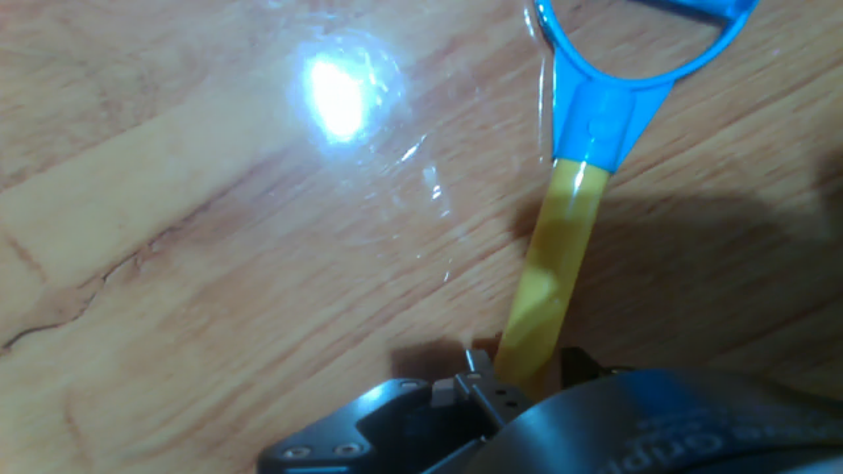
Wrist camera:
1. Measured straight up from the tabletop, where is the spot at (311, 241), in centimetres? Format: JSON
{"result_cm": 0.0}
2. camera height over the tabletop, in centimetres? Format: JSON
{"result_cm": 22.7}
